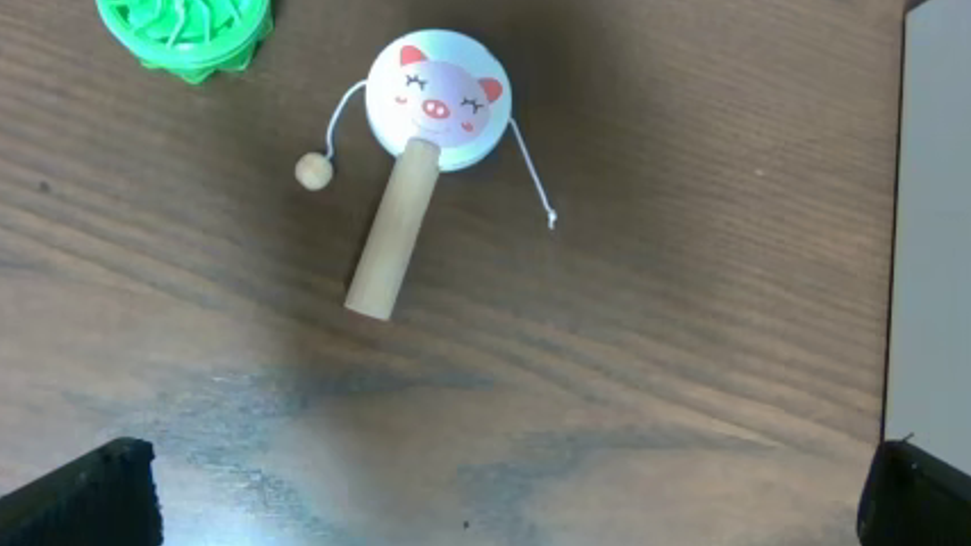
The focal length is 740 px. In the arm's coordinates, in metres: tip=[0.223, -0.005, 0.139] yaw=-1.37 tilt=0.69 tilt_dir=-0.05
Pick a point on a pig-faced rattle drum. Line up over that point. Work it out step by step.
Pig-faced rattle drum: at (440, 101)
Where the gripper would land: (402, 418)
Gap right in the picture ≈ 0.008 m
Gap up in the picture ≈ 0.105 m
Picture right, in the arm's axes = (cos(yaw), sin(yaw)) = (cos(-1.37), sin(-1.37)) = (0.199, -0.980)
Picture up, in the arm's axes = (-sin(yaw), cos(yaw)) = (0.980, 0.199)
Move = gap right · picture right + gap up · picture up = 0.008 · (0.199, -0.980) + 0.105 · (0.980, 0.199) = (0.104, 0.013) m
Target = tip + move = (0.223, -0.005) + (0.104, 0.013) = (0.327, 0.008) m
Length of the move = √(0.104² + 0.013²) = 0.105 m
Lined up already (within 0.02 m)? 0.105 ≥ 0.02, so no
